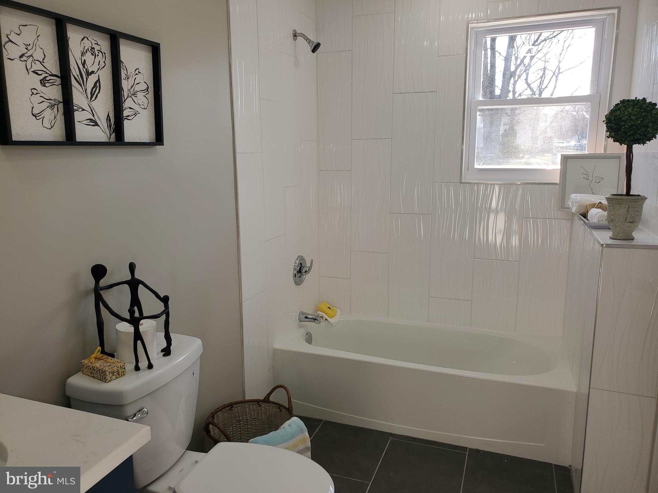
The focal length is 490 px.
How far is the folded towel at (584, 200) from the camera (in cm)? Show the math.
Edges: (568, 201), (606, 203)
Real size ~ 18.9 cm
Apparent size = sqrt((606 - 568)**2 + (203 - 201)**2) = 38 px
Depth = focal length * real size / apparent size = 490 * 18.9 / 38 = 243.7 cm
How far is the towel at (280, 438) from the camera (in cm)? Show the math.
Edges: (248, 441), (311, 457)
Real size ~ 26.3 cm
Apparent size = sqrt((311 - 248)**2 + (457 - 441)**2) = 65 px
Depth = focal length * real size / apparent size = 490 * 26.3 / 65 = 198.3 cm
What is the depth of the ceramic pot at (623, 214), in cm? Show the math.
Edges: (625, 194), (625, 240)
Real size ~ 18.1 cm
Apparent size = 240 - 194 = 46 px
Depth = focal length * real size / apparent size = 490 * 18.1 / 46 = 192.8 cm
